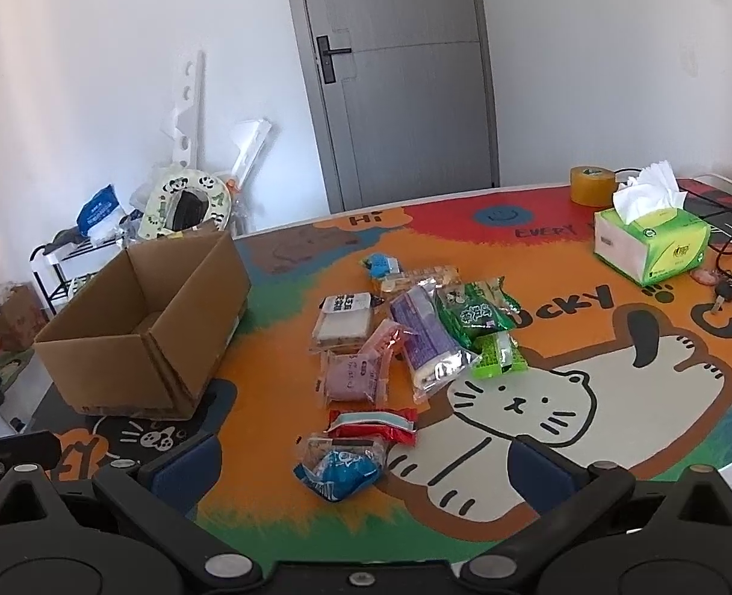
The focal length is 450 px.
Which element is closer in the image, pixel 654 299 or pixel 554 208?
pixel 654 299

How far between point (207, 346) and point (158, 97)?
6.300 feet

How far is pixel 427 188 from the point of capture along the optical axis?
2228 mm

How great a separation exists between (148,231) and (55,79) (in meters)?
1.032

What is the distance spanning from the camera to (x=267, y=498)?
0.299 metres

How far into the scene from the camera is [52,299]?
2.072 metres

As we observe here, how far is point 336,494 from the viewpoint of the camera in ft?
0.906

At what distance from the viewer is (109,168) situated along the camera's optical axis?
6.391 ft

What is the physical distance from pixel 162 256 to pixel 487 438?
426 millimetres

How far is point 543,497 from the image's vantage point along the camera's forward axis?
10.1 centimetres

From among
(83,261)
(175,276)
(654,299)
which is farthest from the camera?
(83,261)

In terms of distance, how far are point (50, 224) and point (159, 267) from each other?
7.035 feet

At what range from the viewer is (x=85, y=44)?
5.306 feet

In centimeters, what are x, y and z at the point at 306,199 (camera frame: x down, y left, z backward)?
(-48.6, 28.9, -217.5)

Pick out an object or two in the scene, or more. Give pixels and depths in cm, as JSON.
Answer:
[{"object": "green tissue box", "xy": [651, 239], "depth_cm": 42.2}, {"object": "tape roll", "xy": [592, 185], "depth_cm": 65.8}]

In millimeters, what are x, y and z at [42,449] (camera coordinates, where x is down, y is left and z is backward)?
(68, 152, -162)

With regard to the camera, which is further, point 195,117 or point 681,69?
point 195,117

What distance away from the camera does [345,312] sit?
0.447 metres
